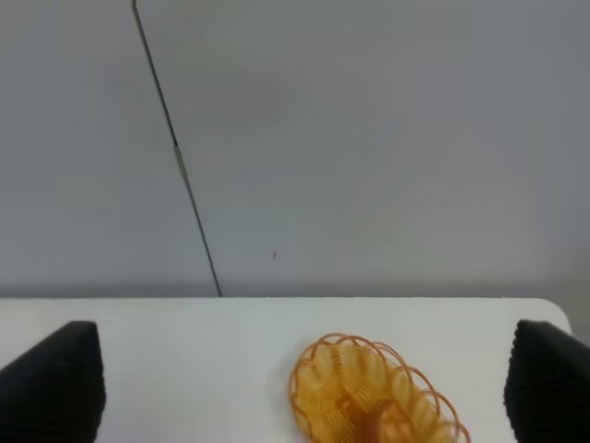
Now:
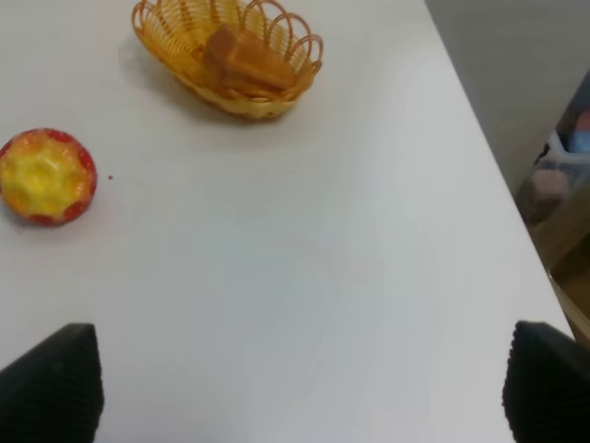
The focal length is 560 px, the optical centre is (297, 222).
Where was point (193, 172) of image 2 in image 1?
out of view
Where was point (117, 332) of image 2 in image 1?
out of view
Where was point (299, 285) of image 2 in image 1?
out of view
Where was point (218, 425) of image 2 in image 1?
out of view
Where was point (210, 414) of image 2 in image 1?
out of view
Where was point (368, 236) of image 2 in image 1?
out of view
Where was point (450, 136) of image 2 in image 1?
out of view
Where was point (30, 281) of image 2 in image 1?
out of view
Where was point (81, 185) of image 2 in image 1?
out of view
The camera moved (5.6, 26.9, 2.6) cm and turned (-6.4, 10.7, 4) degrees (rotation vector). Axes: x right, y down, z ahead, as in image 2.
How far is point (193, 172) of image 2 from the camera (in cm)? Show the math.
Match in image 1: out of view, so can't triangulate
Depth ≈ 47.3 cm
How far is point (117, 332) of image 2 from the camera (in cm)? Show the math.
Match in image 1: out of view, so can't triangulate
Depth ≈ 38.1 cm
